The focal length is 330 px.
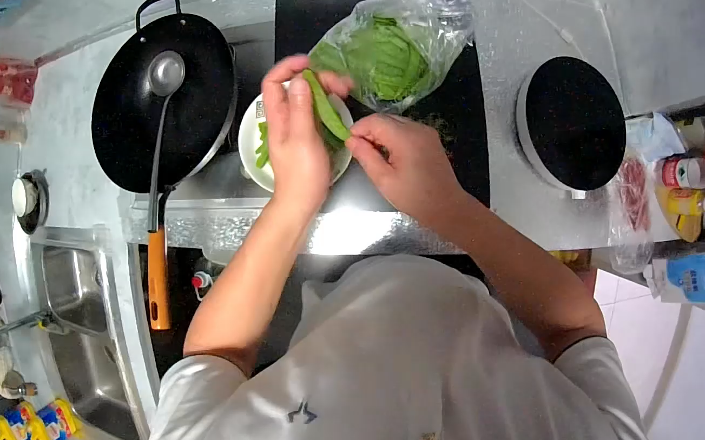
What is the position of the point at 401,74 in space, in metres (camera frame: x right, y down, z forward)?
(0.079, -0.223, 0.476)

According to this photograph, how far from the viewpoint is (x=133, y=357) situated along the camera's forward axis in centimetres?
68.4

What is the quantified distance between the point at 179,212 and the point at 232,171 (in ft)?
0.53

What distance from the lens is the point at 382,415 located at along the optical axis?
204mm

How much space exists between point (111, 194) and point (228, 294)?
0.57 metres

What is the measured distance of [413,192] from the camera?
0.30 metres

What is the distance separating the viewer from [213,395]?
25.1 centimetres

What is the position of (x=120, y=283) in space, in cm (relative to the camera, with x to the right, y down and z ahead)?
(-57.1, 16.8, 67.0)

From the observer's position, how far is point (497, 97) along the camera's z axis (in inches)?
22.93

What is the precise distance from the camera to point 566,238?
60.0 centimetres

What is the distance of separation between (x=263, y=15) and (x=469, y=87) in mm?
457

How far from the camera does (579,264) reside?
125.4 cm

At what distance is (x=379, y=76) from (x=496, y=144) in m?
0.28

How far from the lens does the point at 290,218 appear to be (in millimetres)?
310

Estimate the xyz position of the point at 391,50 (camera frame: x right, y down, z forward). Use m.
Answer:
(0.065, -0.260, 0.465)

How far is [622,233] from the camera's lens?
564mm

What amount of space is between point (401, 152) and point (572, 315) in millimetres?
252

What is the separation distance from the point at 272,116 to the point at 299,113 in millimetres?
27
